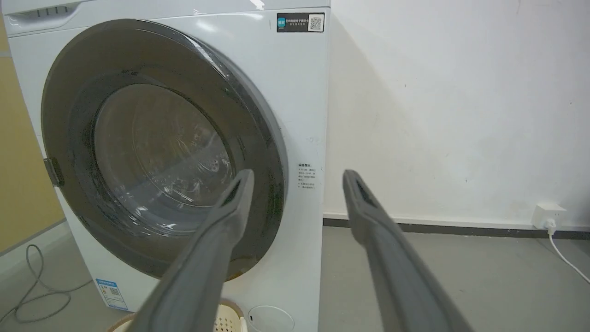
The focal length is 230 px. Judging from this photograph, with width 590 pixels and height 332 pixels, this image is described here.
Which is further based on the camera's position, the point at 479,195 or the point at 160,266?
the point at 479,195

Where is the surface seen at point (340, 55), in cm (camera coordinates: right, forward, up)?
(16.0, 77.0, 37.3)

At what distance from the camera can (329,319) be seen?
2.054 feet

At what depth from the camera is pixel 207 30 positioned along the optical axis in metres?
0.331

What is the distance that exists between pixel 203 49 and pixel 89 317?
2.760 feet

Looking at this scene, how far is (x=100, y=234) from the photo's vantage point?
47.4cm

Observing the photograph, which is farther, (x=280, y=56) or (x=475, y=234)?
(x=475, y=234)

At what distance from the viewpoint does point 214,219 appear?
0.081 metres

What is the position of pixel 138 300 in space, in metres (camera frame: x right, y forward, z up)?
(-0.414, 0.581, -0.363)

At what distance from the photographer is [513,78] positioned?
28.24 inches

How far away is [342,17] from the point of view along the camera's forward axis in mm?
729

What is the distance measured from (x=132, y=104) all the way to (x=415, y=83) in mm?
818

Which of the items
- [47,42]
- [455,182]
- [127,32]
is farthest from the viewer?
[455,182]

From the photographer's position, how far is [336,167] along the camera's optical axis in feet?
2.980

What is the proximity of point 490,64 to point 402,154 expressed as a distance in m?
0.399

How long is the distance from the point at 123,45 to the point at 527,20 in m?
1.072

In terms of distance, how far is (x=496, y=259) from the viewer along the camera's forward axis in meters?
0.798

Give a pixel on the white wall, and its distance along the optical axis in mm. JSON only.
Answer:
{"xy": [438, 92], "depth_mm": 766}
